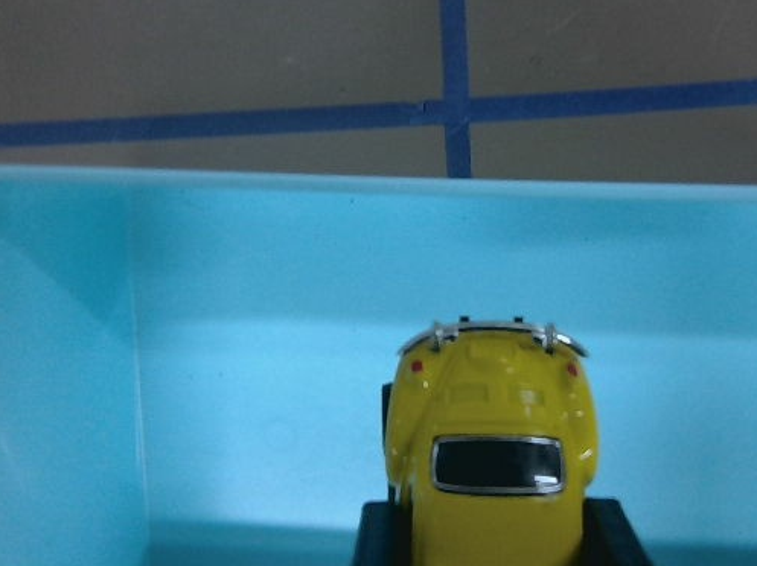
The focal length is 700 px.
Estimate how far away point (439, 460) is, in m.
0.15
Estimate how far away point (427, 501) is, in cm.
14.6
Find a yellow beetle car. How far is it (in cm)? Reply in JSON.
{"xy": [489, 416], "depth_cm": 15.0}
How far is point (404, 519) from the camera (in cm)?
15.2
